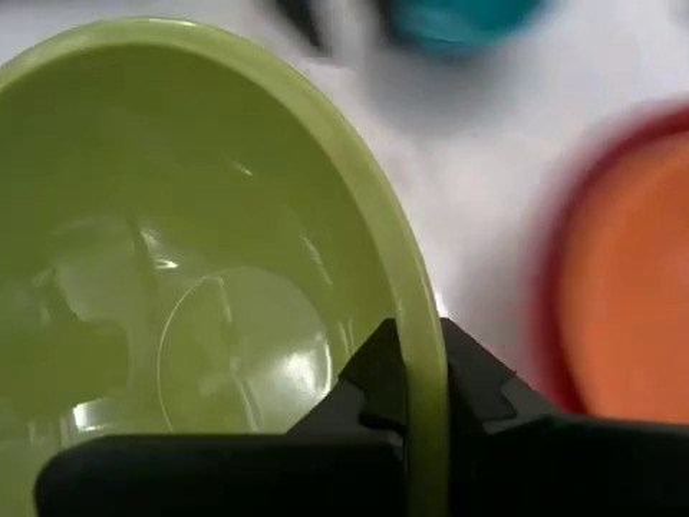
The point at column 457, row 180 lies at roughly 14.2 in from the camera.
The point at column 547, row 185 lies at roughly 14.2 in from the camera.
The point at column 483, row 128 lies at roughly 14.7 in from the camera.
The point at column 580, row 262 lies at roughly 9.6 in from the camera.
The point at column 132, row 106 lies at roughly 5.7 in from the camera.
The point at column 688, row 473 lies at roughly 1.3 in from the camera.
